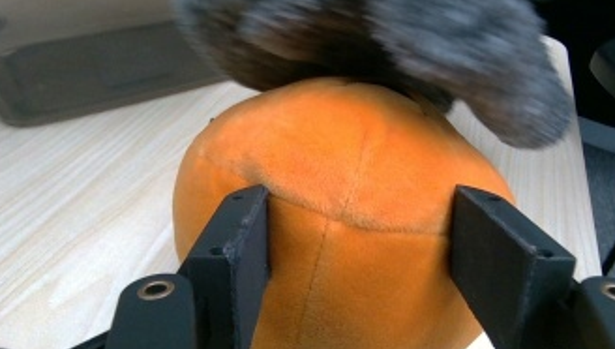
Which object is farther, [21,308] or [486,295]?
[21,308]

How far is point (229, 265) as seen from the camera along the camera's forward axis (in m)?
0.067

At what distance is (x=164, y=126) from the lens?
283mm

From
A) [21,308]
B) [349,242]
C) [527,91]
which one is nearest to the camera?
[349,242]

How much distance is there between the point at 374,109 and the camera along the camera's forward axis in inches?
4.07

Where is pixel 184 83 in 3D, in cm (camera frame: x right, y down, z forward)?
(-9.1, -6.8, 30.9)

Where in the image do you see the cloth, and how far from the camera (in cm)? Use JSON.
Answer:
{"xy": [368, 29], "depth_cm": 12.1}

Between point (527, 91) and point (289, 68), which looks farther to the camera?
point (289, 68)

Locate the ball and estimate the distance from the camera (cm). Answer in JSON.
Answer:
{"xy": [340, 246], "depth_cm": 8.8}

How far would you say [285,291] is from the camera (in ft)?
0.305

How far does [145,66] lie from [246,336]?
0.254 m

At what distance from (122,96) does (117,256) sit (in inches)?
5.23

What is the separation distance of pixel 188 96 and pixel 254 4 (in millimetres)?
200

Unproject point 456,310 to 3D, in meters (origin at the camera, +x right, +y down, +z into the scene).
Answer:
(0.038, 0.035, 0.101)

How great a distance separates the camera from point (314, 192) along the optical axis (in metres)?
0.092

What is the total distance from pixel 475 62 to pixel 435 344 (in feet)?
0.236

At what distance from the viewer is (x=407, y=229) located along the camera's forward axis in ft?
0.295

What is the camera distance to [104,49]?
26.3 centimetres

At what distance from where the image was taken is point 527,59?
4.08 inches
